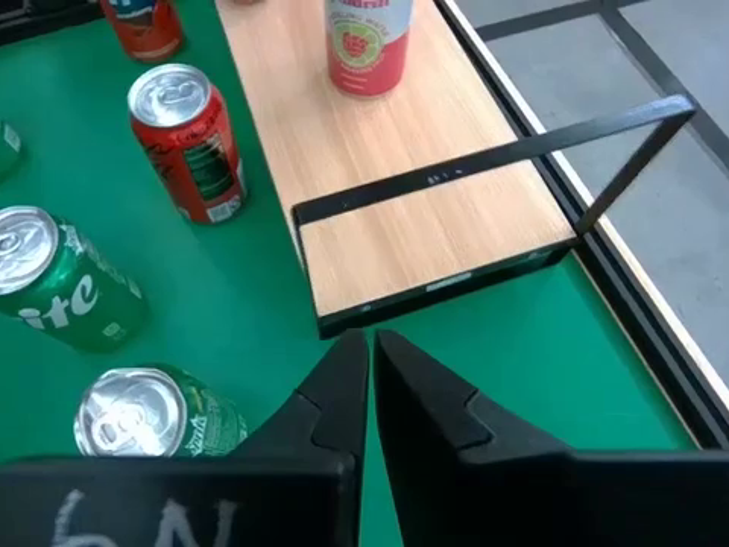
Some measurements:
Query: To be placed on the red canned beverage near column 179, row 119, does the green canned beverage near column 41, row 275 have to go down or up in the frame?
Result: up
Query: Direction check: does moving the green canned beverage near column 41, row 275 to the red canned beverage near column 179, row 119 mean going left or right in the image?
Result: right
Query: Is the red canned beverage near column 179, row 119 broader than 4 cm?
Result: yep
